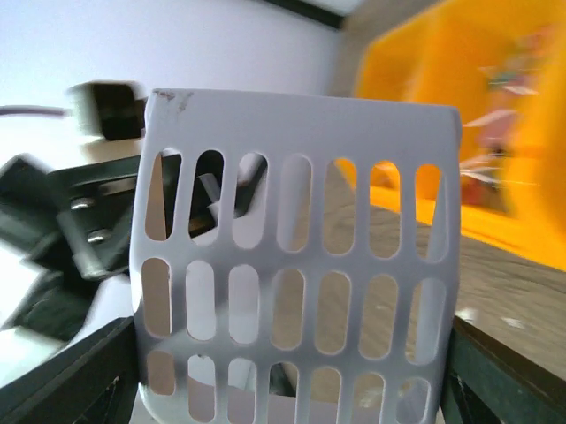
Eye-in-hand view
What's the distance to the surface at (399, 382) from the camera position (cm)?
Around 8.6 cm.

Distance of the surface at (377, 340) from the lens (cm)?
Roughly 39.5 cm.

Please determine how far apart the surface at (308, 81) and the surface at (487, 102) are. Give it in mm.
Straight line: 560 mm.

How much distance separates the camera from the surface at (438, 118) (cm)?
About 8.9 cm from the camera.

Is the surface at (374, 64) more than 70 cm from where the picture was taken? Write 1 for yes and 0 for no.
0

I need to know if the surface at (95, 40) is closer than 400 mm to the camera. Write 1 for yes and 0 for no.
0

